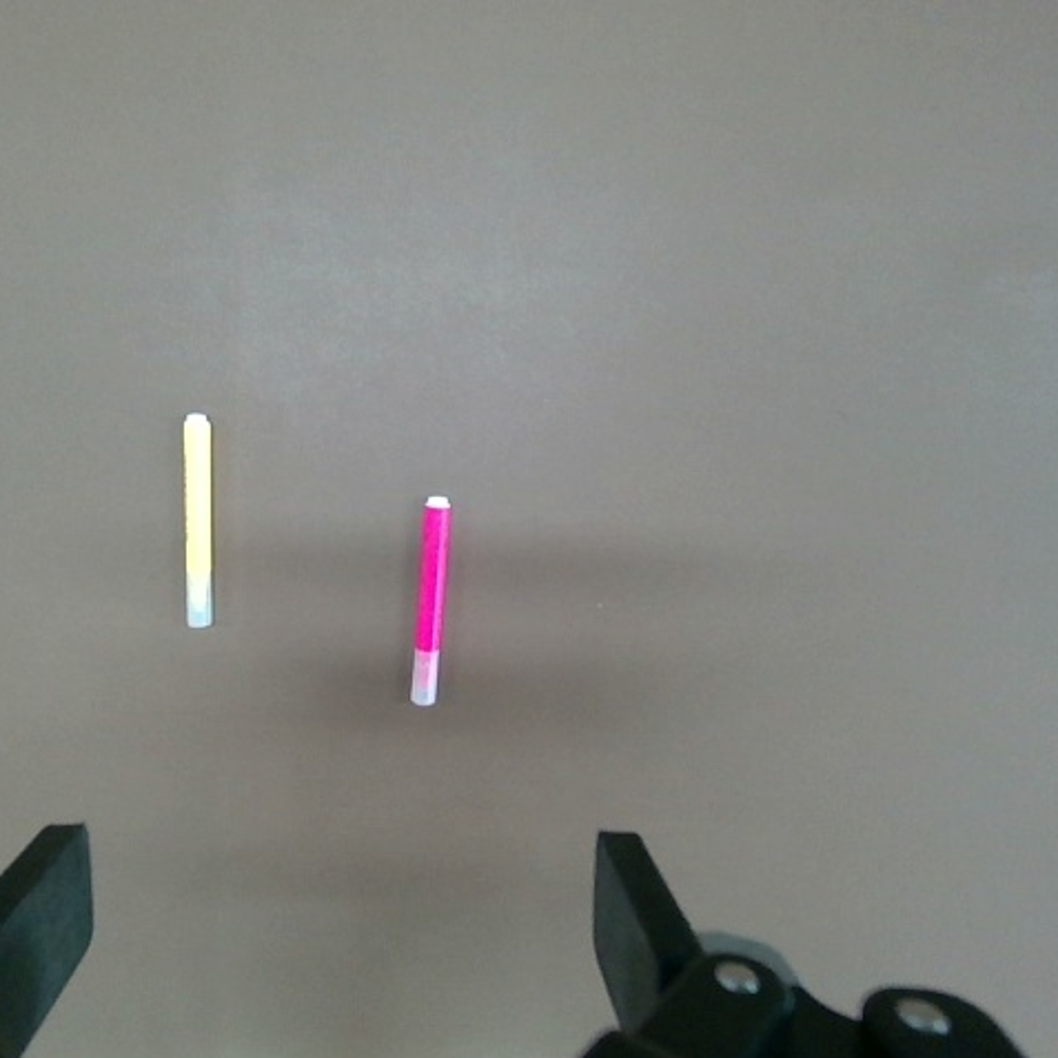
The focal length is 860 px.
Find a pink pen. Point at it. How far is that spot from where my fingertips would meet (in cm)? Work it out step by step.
Where the fingertips would meet: at (350, 848), depth ≈ 16.4 cm
Pink pen: at (438, 509), depth ≈ 53.3 cm
Ahead = object depth − fingertip depth = 53.3 − 16.4 = 36.9 cm
Right of the fingertips ≈ 3.0 cm
Down from the fingertips ≈ -7.6 cm
Straight-line distance = √(ahead² + right² + down²) = √(36.9² + 3.0² + (-7.6)²) = 37.8 cm
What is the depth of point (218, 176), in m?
0.511
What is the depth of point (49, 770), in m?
0.569
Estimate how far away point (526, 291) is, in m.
0.518
